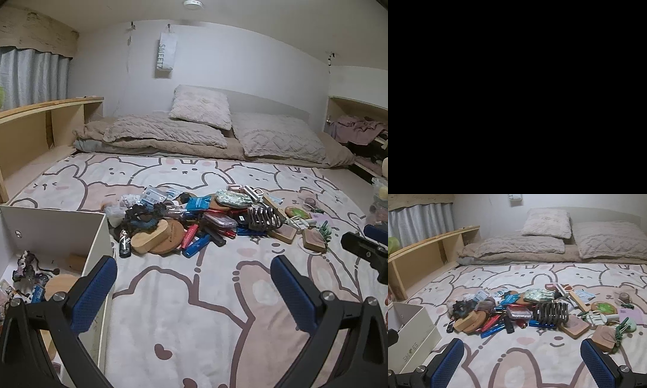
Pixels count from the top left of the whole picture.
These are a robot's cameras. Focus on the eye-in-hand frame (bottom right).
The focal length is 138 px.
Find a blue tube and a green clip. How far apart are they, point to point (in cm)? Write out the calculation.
Blue tube: at (493, 331), depth ≈ 39.5 cm
Green clip: at (625, 326), depth ≈ 28.7 cm
Offset in the image plane ≈ 36.2 cm
Depth offset = 39.5 - 28.7 = 10.8 cm
Straight-line distance = √(offset in the image plane² + depth offset²) = √(36.2² + 10.8²) = 37.8 cm
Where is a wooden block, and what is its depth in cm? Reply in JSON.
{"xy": [574, 326], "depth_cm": 35.0}
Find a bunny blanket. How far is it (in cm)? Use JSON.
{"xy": [522, 381], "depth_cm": 24.9}
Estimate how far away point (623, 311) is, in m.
0.36
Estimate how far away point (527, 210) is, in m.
1.10
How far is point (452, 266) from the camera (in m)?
0.99
